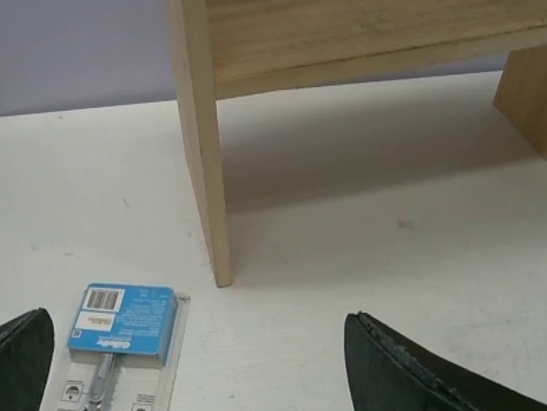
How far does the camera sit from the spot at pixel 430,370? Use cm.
Approximately 10.1 centimeters.
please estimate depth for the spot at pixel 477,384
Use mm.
95 millimeters from the camera.
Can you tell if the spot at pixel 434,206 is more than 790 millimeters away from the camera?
No
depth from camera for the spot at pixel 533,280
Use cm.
Looks like 51.0 centimeters.
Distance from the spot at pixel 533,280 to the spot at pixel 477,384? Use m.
The distance is about 0.461 meters.
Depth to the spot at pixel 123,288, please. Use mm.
475 millimeters from the camera.
